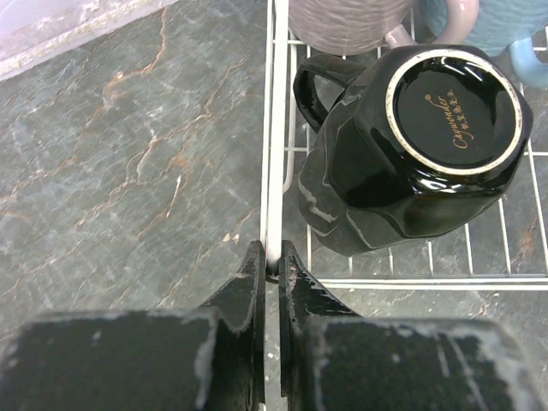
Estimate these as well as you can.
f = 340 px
1. Does the black cup surpass 0.047 meters in width? (yes/no)
Yes
2. Find which of the black cup and the blue mug lies farther from the camera.
the blue mug
